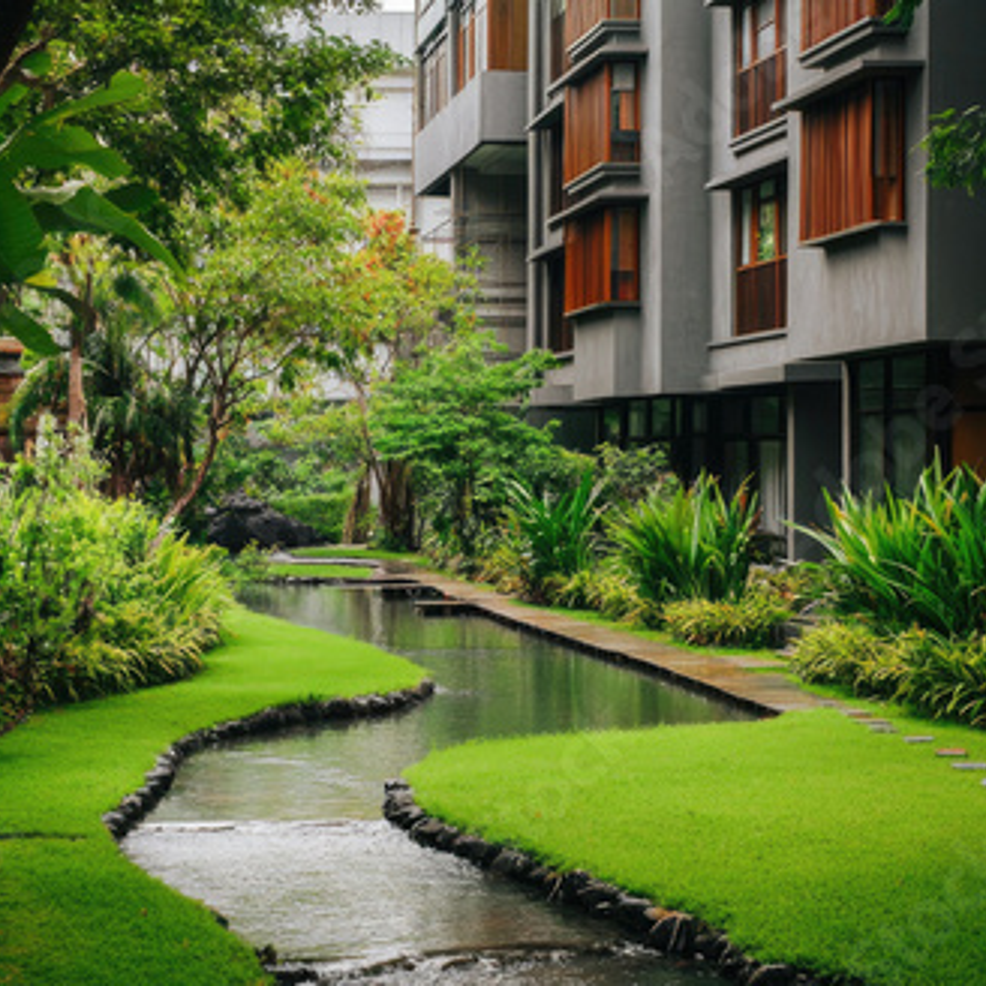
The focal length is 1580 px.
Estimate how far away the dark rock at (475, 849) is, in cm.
968.8
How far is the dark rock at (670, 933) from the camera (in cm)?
784.4
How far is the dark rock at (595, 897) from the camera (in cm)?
847.7
